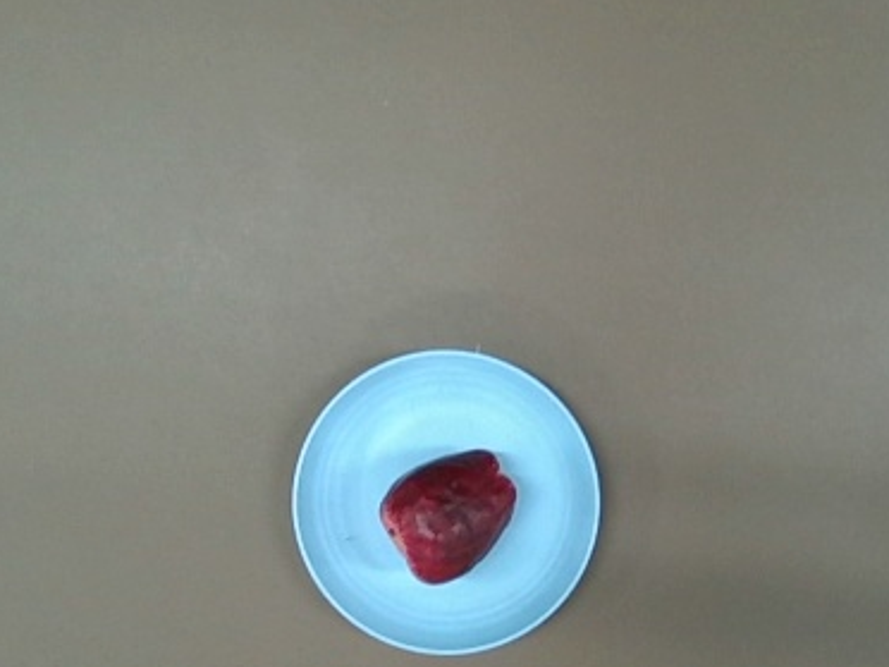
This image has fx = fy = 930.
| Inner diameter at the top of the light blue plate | 18.5 centimetres |
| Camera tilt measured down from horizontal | 87° |
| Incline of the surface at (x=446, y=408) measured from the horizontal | 7° |
